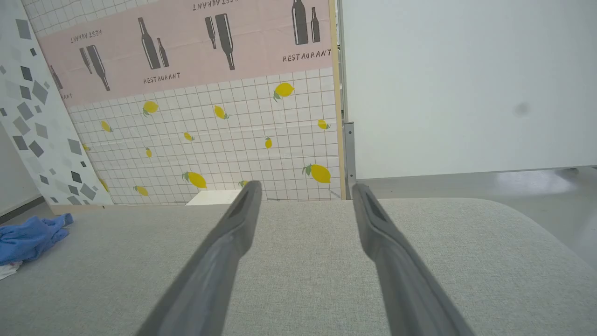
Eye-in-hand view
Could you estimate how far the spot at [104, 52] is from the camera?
About 89.9cm from the camera.
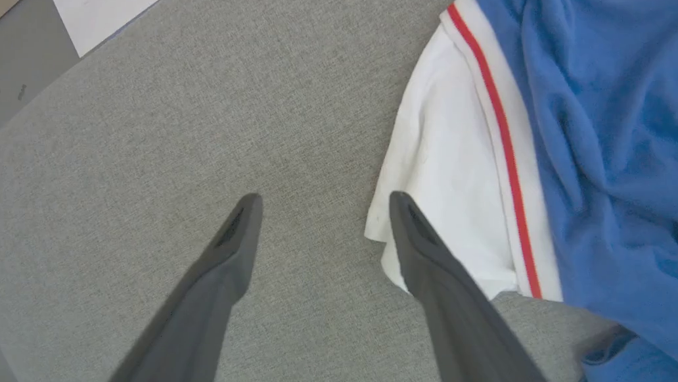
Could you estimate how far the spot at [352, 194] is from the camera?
About 17.9cm from the camera.
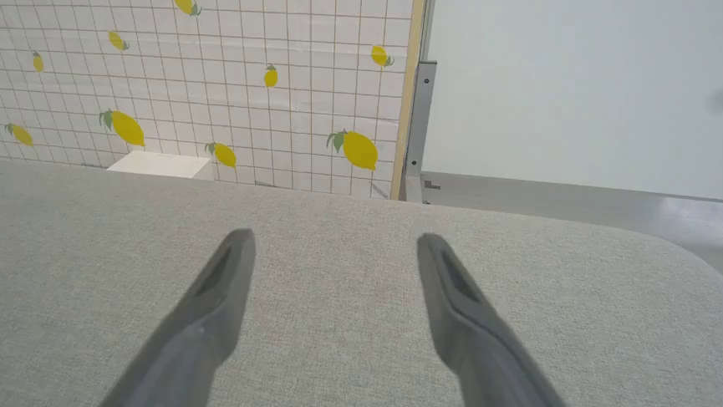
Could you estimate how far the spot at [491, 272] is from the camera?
About 35.3cm from the camera.
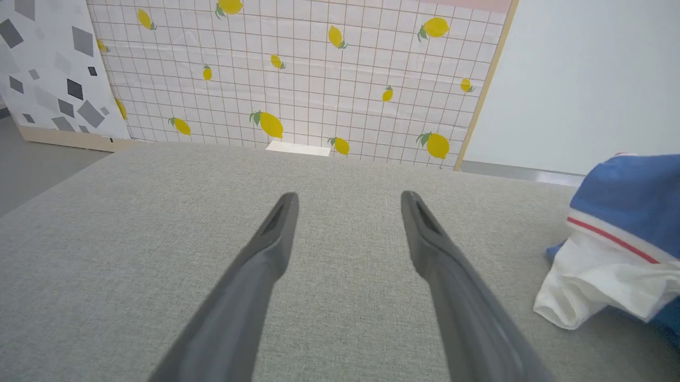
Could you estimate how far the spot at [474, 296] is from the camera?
About 6.2cm from the camera.
